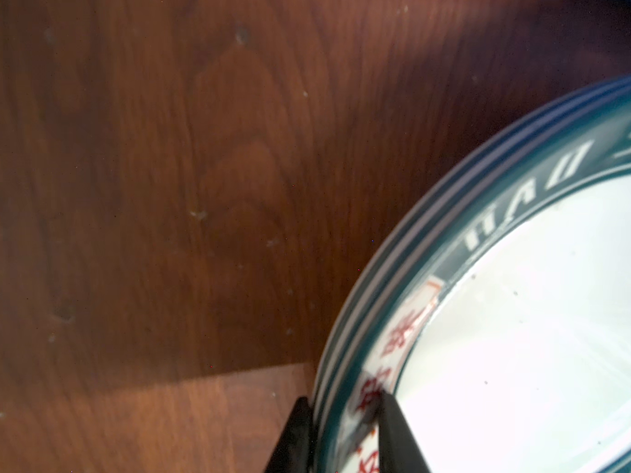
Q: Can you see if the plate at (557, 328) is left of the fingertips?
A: No
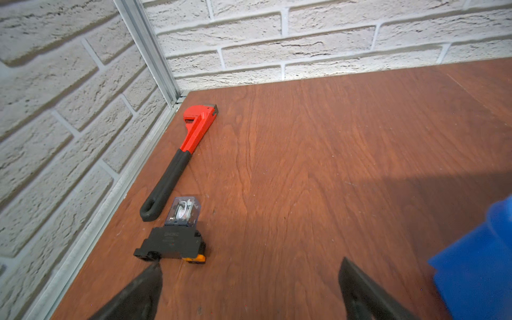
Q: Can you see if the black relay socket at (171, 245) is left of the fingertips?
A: Yes
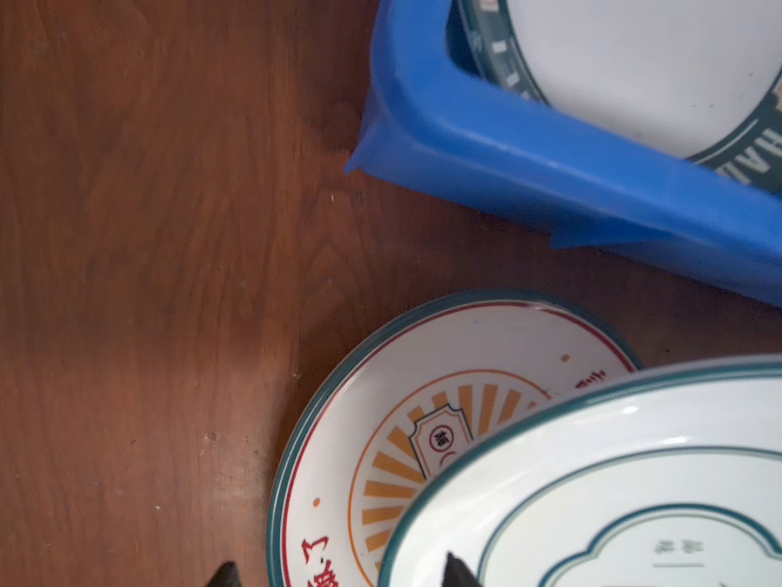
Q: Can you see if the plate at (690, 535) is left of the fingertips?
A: No
